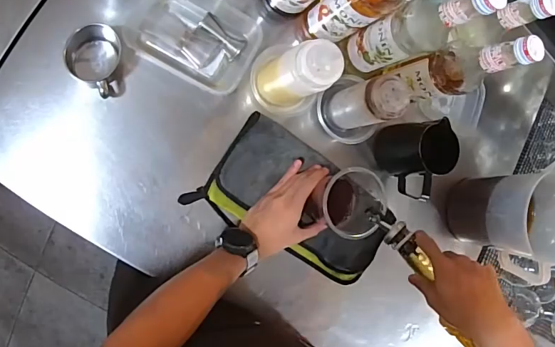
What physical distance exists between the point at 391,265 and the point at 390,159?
0.17m

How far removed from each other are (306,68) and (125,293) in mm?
428

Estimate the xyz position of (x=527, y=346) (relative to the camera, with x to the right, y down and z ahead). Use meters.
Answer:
(0.250, 0.180, 0.369)

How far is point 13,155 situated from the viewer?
1.734ft

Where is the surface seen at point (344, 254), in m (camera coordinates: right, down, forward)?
(0.103, 0.126, 0.666)

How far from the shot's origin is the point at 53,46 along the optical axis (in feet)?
1.77

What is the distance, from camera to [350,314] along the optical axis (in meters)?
0.68

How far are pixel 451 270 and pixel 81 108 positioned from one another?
51.4cm

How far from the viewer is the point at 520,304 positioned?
723 millimetres

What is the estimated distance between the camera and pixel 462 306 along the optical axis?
41.1 cm

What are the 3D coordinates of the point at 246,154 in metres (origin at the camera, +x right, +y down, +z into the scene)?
(-0.045, -0.027, 0.620)

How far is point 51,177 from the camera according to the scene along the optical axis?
0.54 meters

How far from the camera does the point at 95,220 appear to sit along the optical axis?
55.7 centimetres

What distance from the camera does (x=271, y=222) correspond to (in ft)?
1.91

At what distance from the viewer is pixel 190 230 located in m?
0.60
